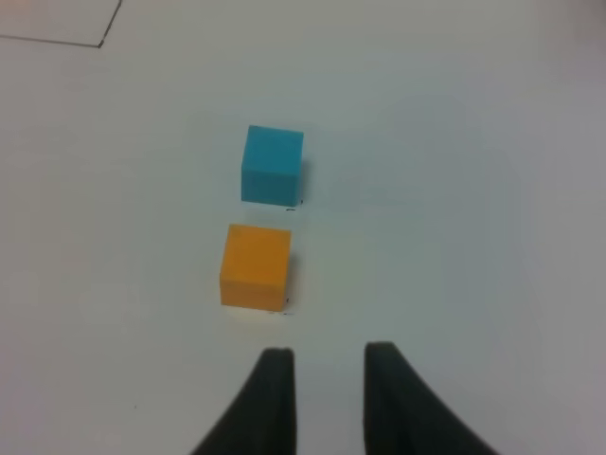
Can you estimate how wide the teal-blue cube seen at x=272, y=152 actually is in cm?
I'd put it at 4.0cm.
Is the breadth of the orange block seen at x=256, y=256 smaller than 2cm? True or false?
False.
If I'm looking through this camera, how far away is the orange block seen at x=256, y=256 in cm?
The orange block seen at x=256, y=256 sits about 35.5cm away.
